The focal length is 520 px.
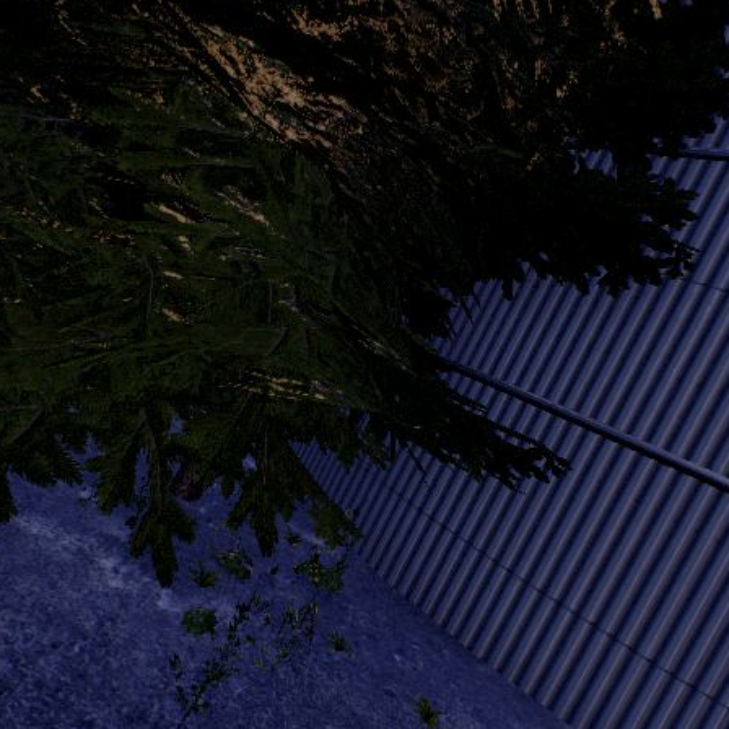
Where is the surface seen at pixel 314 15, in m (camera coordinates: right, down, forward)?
(-0.24, -1.70, 2.72)

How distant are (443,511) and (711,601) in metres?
2.76

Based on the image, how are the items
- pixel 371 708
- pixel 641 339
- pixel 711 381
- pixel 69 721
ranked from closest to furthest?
pixel 69 721
pixel 371 708
pixel 711 381
pixel 641 339

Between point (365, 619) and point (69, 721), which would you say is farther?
point (365, 619)

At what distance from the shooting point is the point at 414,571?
6.11 m

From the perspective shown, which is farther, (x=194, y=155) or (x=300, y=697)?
(x=194, y=155)

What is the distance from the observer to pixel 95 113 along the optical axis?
3596 millimetres

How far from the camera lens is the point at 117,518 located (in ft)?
15.4

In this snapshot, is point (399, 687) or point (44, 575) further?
point (399, 687)

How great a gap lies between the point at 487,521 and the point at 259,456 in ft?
8.97

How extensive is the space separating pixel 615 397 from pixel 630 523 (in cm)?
128

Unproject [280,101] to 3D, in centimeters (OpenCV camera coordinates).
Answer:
(-57, -178, 373)

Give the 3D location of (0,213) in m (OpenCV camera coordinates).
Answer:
(-2.37, -0.96, 3.52)

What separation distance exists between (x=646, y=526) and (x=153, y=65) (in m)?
5.59

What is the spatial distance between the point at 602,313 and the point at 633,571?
273cm

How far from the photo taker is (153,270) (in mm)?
4007

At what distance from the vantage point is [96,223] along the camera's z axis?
4832 millimetres

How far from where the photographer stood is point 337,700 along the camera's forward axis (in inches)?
142

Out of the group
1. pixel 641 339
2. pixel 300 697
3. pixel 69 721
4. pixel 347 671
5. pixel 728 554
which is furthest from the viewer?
pixel 641 339

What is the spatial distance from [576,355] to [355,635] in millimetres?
3758

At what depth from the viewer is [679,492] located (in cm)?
495

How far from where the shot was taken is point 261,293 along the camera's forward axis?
15.0ft

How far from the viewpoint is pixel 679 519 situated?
489 cm
